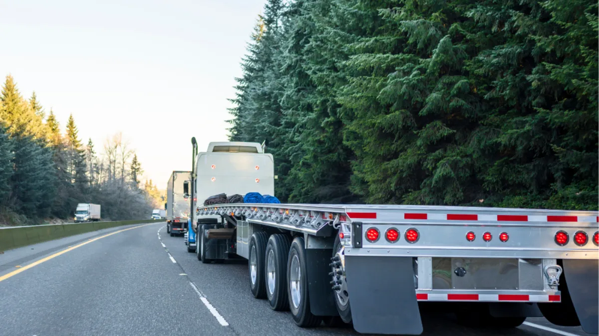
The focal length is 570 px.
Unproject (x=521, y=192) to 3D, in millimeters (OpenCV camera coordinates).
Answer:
(6062, 661, 15586)

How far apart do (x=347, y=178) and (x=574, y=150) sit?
16384 mm

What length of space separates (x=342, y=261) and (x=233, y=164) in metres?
12.5

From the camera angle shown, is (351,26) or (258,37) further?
(258,37)

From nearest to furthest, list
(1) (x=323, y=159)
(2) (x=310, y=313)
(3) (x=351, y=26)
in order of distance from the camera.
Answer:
(2) (x=310, y=313)
(3) (x=351, y=26)
(1) (x=323, y=159)

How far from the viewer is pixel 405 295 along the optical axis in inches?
221

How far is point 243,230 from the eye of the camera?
456 inches

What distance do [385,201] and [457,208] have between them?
556 inches

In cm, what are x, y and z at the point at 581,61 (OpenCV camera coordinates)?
(643, -242, 1301)

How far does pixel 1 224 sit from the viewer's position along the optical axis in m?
57.2

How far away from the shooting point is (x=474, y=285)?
18.8 ft

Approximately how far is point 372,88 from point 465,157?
368 cm

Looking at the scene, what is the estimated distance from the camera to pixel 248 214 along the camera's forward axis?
10625 mm

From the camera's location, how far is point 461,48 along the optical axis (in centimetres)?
1684

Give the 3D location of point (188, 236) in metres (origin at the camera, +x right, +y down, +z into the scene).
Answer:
(-3.73, 2.31, 19.17)

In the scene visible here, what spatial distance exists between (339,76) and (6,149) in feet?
145

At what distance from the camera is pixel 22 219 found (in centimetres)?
6319

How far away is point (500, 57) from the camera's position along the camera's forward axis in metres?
15.0

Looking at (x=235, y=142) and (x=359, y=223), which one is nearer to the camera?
(x=359, y=223)

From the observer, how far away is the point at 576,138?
1347 centimetres

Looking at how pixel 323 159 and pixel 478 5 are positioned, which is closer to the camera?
pixel 478 5

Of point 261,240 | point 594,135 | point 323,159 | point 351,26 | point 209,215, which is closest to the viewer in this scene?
point 261,240

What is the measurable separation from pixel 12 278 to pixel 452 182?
39.2ft
